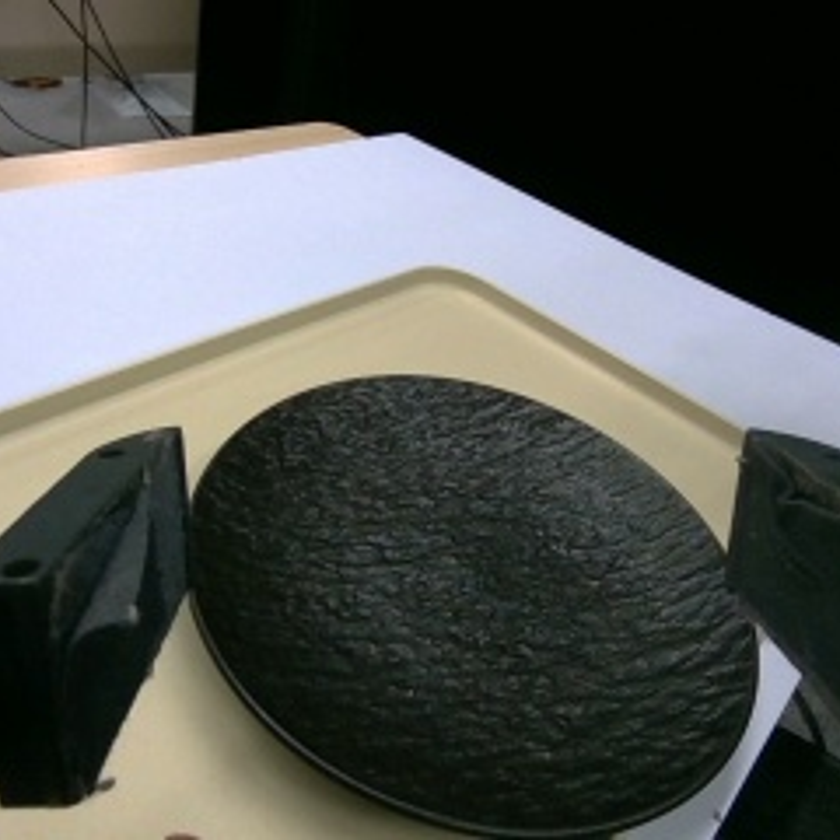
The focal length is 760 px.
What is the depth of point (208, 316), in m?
0.418
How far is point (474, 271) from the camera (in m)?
0.532
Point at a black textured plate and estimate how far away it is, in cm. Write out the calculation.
Position in the image: (474, 628)
Endpoints: (205, 473), (737, 739)
Size in the image = sqrt((737 - 205)^2 + (739 - 473)^2) = 595 px
Actual size ≈ 20.3 cm
Distance from the camera = focal length * actual size / size in the image = 760 * 20.3 / 595 = 25.9 cm
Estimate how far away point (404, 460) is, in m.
0.327
